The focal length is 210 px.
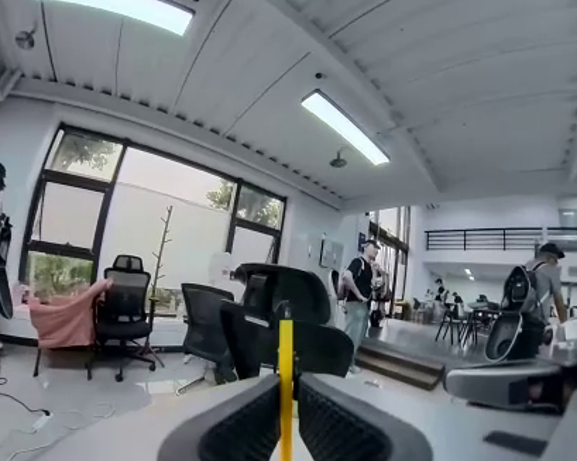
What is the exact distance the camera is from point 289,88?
2021 millimetres

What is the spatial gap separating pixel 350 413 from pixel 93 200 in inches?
126.67

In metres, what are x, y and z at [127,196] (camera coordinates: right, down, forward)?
(-2.052, -0.511, 2.391)

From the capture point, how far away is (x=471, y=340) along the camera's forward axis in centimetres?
320.3

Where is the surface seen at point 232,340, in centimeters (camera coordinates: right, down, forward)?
(-21.4, 40.9, 71.2)

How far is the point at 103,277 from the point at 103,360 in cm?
91.6

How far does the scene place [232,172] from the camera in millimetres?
3248

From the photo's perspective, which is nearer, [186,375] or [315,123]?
[186,375]

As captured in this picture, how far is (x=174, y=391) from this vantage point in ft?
4.53

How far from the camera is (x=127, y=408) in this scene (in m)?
0.99

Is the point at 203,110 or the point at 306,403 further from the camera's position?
the point at 203,110

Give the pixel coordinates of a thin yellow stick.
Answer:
(285, 351)

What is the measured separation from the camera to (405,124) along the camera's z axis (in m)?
2.06

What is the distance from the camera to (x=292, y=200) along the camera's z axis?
378.7 centimetres

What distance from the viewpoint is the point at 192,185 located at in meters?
2.96

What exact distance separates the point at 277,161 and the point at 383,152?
172.2cm

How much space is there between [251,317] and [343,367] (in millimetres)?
287
